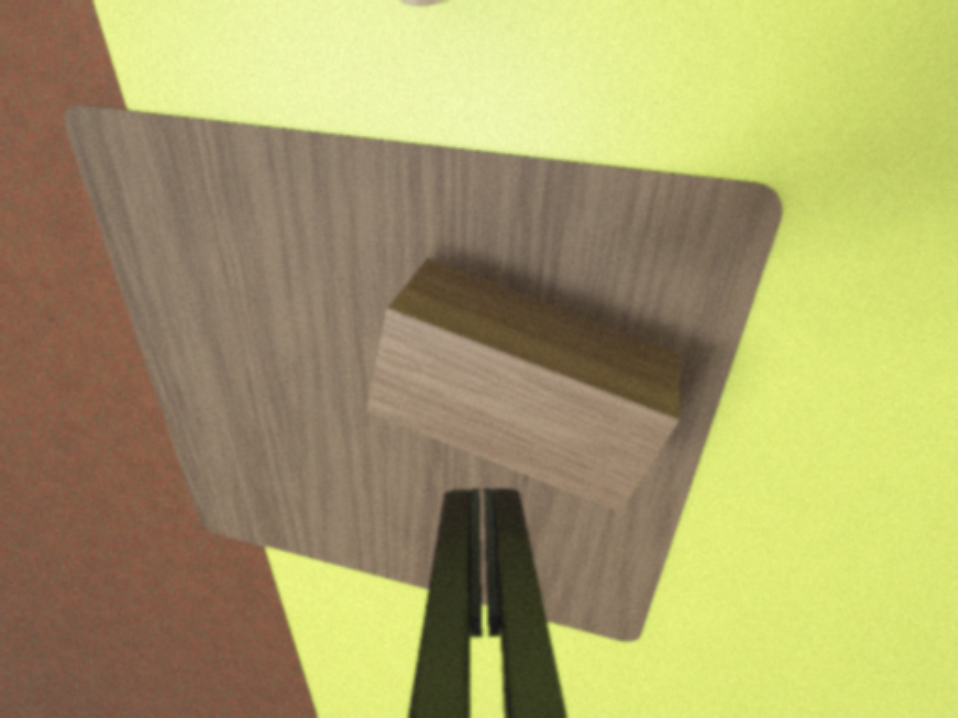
Of the block at pixel [524, 384] and the surface at [955, 287], the one the claw is nearest to is the block at pixel [524, 384].
Measured from the fingertips, the surface at [912, 273] is 16.1 centimetres away.
In the gripper's frame, the surface at [597, 223] sits relative to its pointing line, up or down, at 4.7 centimetres up.
The left/right displacement of the surface at [597, 223] relative to the tool tip is 4.2 centimetres to the right.
For the fingertips to be even with the surface at [597, 223], the arm must advance 9.4 centimetres.
